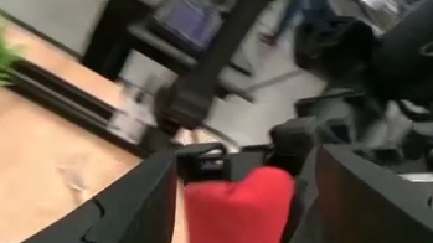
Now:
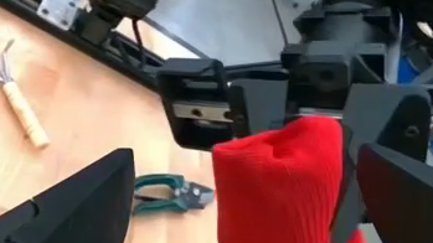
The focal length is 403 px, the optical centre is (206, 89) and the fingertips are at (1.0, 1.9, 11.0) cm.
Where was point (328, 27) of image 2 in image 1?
[314, 109]
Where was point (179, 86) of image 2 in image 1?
[196, 169]
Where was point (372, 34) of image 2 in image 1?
[351, 111]
